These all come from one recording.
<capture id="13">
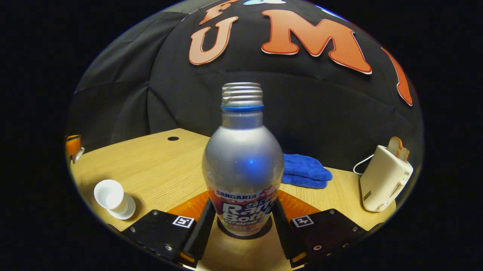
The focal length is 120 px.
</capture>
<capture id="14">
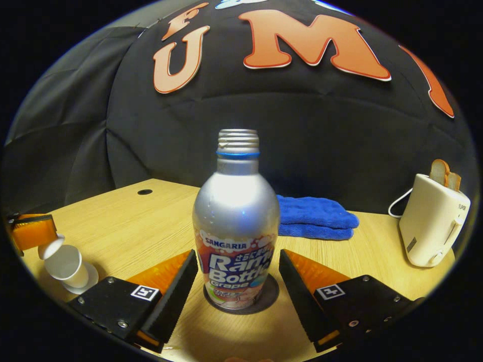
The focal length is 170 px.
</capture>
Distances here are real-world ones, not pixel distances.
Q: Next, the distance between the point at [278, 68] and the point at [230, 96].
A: ~14 cm
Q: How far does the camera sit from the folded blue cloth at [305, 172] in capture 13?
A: ~26 cm
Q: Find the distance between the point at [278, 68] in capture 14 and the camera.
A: ~27 cm
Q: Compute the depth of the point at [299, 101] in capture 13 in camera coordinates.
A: ~30 cm
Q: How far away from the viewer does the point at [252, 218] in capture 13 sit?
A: ~9 cm
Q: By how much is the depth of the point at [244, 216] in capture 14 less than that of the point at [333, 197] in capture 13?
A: 12 cm
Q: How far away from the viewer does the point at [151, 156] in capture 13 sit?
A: ~30 cm
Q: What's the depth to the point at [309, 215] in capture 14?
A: ~27 cm
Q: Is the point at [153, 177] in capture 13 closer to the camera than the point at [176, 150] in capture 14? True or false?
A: True
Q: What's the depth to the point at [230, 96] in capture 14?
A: ~35 cm
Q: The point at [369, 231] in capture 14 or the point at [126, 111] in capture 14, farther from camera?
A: The point at [126, 111] in capture 14
